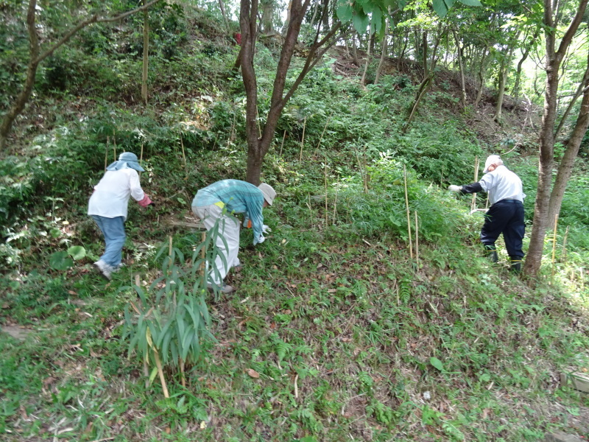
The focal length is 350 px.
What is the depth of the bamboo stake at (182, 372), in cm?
276.4
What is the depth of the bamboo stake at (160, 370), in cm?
257.6
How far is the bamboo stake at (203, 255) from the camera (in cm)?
297.9
